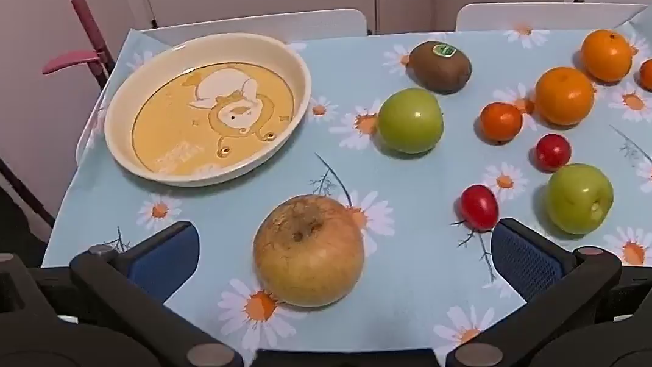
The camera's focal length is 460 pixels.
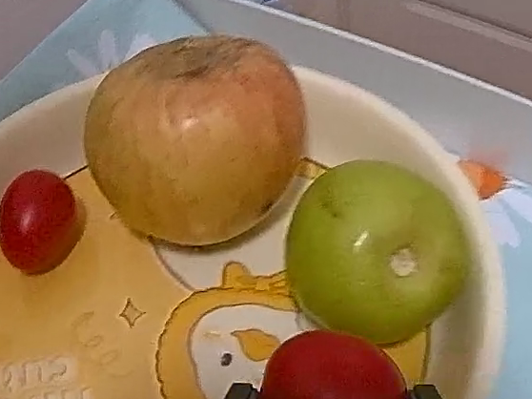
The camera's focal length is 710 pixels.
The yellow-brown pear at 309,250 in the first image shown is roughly 0.070m across.
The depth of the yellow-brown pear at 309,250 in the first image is 0.263m.
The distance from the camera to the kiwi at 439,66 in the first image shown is 0.425m.
